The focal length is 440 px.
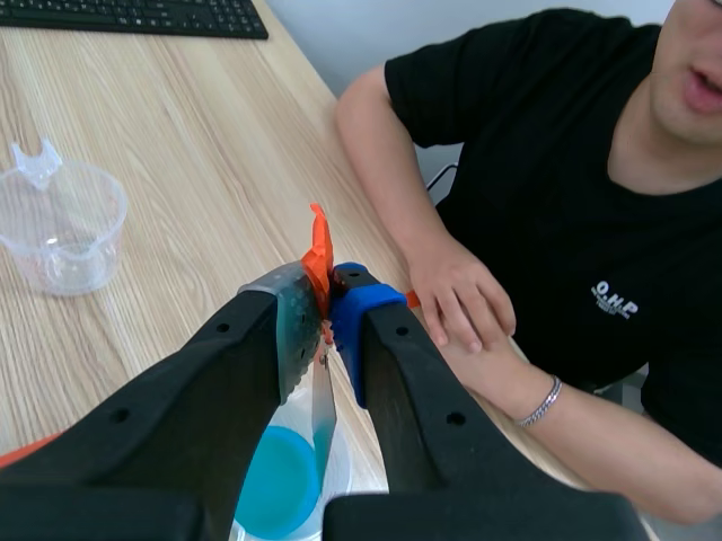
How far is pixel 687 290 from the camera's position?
1.495ft

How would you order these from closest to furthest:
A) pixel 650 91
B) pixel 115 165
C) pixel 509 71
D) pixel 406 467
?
pixel 406 467 → pixel 650 91 → pixel 115 165 → pixel 509 71

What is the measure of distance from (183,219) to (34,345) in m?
0.178

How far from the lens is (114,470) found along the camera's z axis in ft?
0.179

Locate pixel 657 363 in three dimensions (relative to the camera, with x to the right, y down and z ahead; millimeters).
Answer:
(337, 111, 508)

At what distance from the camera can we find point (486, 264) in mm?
623

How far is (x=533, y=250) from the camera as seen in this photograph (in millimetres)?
555

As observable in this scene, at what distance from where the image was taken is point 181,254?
44.3cm

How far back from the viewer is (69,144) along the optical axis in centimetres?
46.5

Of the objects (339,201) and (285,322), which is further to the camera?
(339,201)

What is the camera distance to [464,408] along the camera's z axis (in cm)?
6.8

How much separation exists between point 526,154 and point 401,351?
49.7cm

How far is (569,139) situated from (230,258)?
393 millimetres

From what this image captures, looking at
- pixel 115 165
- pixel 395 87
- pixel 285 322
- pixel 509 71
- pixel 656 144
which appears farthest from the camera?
pixel 395 87

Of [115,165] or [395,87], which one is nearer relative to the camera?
[115,165]

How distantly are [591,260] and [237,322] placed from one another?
51.2cm

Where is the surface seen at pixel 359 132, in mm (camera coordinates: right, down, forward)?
(-11, -176, 570)

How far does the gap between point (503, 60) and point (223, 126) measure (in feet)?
1.154

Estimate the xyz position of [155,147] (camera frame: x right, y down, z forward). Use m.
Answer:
(-0.245, -0.140, 0.504)

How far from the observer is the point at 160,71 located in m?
0.574

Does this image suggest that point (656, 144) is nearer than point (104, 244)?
No

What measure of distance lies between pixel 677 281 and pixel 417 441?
1.670 ft

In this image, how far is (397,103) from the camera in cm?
56.7
